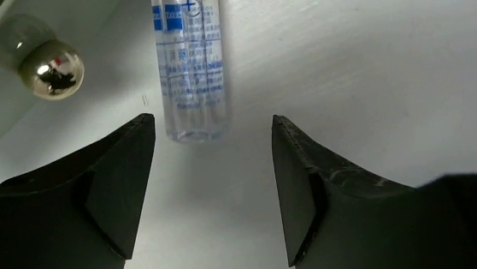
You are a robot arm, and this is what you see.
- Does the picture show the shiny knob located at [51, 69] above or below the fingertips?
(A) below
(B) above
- (B) above
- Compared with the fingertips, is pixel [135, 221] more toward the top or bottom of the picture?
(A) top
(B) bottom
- (B) bottom
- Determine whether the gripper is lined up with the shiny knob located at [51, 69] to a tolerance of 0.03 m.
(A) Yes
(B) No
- (B) No
